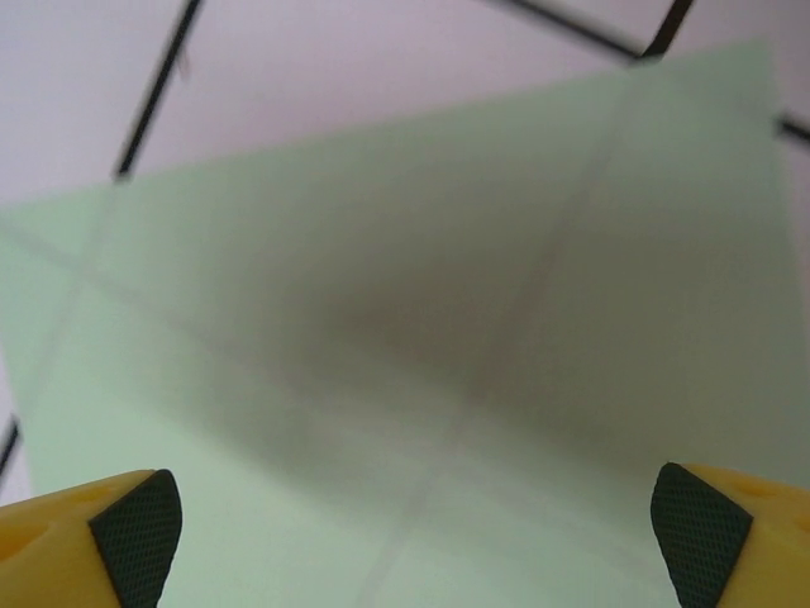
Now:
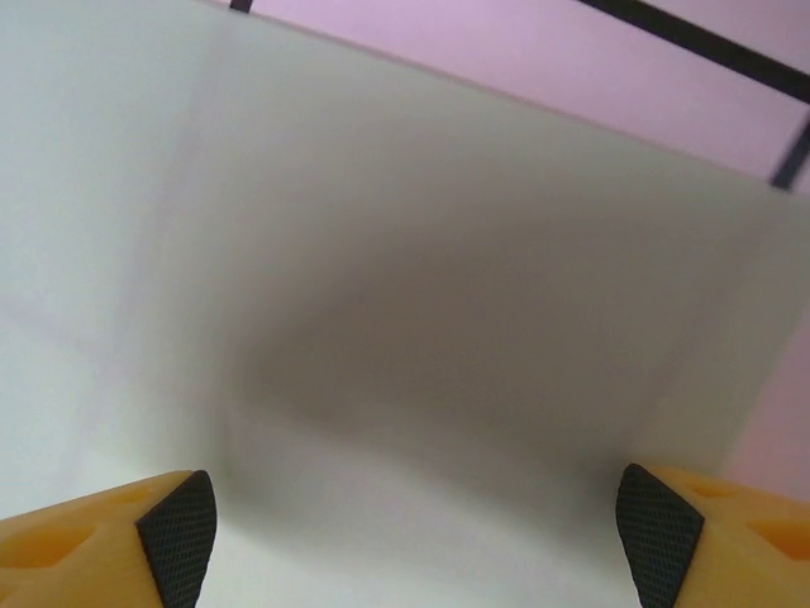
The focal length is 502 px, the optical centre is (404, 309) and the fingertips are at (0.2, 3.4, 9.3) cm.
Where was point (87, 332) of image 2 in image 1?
[72, 248]
